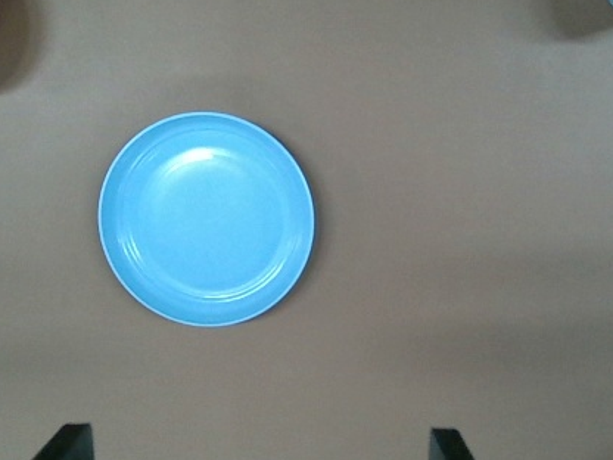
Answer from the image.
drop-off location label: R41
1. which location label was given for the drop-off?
R41
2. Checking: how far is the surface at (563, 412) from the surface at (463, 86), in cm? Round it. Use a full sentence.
The 3D distance between the surface at (563, 412) and the surface at (463, 86) comes to 33 centimetres.
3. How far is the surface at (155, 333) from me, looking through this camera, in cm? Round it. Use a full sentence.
The camera is separated from the surface at (155, 333) by 56 centimetres.
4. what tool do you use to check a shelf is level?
a spirit level
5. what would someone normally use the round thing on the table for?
serving or holding food
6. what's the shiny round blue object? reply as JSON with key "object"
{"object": "plate"}
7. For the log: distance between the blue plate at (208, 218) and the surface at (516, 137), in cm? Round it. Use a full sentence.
Measured point to point, the blue plate at (208, 218) and the surface at (516, 137) are 29 centimetres apart.
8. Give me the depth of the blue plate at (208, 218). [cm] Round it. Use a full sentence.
The blue plate at (208, 218) appears at a camera distance of 54 centimetres.
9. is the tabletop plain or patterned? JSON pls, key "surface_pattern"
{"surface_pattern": "plain"}
